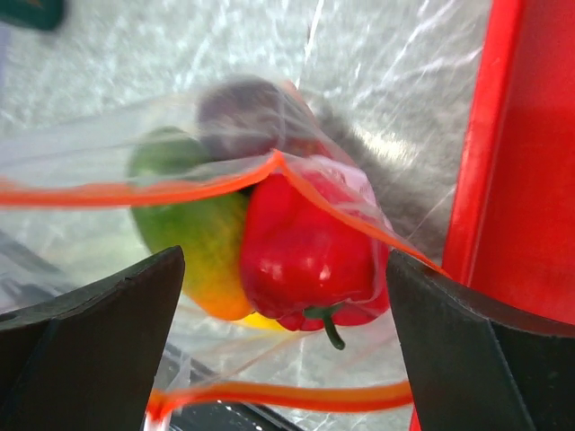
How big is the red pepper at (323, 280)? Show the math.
True size ≈ 8.0 cm
Endpoints: (245, 227), (377, 316)
Size in pixels = √((377 - 245)² + (316 - 227)²) = 159 px
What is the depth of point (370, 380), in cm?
30.6
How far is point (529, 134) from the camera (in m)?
0.250
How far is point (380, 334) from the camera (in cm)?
30.2
